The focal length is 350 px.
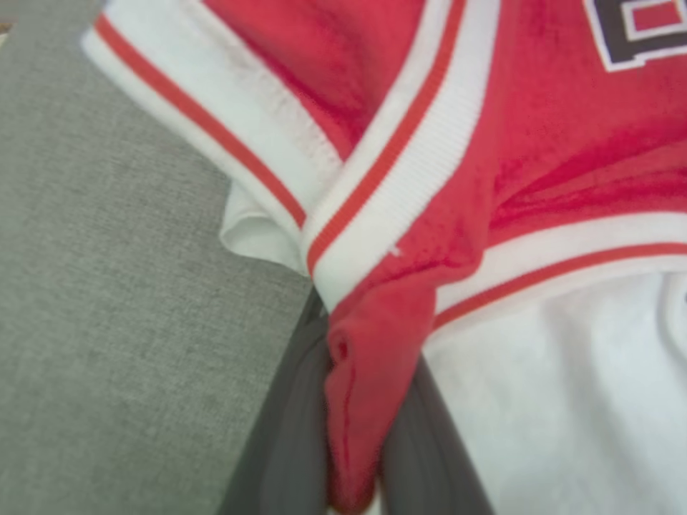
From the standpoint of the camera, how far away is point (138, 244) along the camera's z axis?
5.00 inches

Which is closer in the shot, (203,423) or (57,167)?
(203,423)

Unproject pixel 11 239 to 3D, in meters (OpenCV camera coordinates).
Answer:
(-0.124, -0.007, 0.132)

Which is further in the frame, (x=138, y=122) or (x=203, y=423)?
(x=138, y=122)

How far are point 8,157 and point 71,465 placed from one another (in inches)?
4.65

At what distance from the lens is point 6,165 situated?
0.451ft

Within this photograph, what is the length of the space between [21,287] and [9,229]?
0.079 ft

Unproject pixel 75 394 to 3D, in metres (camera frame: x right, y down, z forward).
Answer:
(-0.089, 0.046, 0.119)

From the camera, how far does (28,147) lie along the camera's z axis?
138 millimetres

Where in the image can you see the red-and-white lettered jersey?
(584, 157)

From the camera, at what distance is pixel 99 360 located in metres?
0.12

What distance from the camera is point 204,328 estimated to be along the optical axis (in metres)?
0.12

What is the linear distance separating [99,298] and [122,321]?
1.2 cm

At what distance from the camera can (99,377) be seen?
0.12 meters

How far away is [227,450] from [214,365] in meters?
0.03

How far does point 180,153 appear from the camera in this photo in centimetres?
13.2

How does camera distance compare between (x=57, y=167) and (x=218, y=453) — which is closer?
(x=218, y=453)

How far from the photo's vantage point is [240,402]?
0.12 m
